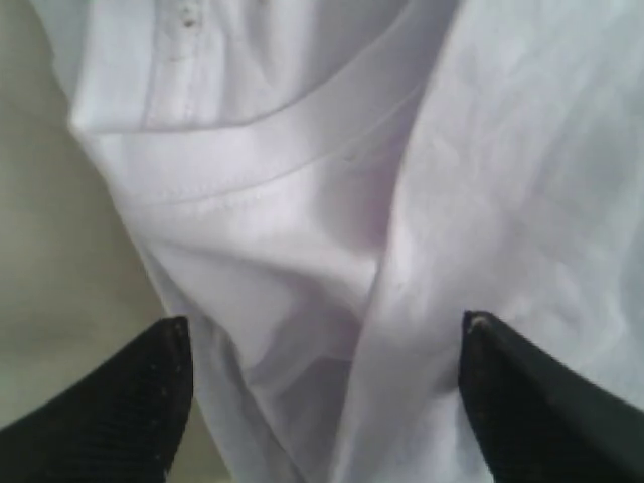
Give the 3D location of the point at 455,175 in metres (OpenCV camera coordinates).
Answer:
(0.036, -0.012, 0.133)

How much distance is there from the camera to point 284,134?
0.130 m

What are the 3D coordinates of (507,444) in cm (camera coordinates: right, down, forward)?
(3.6, 4.3, 9.5)

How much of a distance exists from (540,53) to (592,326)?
0.073m

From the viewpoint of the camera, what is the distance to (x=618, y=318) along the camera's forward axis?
0.441 ft

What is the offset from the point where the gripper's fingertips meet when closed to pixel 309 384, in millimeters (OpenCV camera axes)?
(-5, 13, 16)

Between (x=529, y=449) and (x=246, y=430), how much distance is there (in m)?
0.080

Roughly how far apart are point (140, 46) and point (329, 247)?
6.7 centimetres

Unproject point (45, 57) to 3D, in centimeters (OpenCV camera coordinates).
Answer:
(-6.5, -3.8, 11.9)

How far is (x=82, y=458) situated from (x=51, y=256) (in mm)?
73

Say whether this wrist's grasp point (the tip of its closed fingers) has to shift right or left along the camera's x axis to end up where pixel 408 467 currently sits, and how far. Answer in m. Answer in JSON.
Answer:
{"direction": "right", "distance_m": 0.021}

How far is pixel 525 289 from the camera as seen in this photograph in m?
0.131

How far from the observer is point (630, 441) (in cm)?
6.6

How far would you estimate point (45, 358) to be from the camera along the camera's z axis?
133 mm

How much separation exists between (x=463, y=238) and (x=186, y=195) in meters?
0.073

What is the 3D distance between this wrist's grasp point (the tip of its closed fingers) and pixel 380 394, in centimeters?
2.3

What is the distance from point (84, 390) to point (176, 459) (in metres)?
0.077

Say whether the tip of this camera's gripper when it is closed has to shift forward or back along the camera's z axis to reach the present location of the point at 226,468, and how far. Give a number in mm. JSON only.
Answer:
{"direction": "forward", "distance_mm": 32}

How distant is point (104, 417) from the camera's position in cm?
7.7

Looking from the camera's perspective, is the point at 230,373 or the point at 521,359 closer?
the point at 521,359

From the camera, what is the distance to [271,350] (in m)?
0.133

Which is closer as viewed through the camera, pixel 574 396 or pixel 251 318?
pixel 574 396

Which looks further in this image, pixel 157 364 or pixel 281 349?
pixel 281 349

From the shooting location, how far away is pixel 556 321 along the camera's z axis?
131mm

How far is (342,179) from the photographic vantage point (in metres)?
0.134
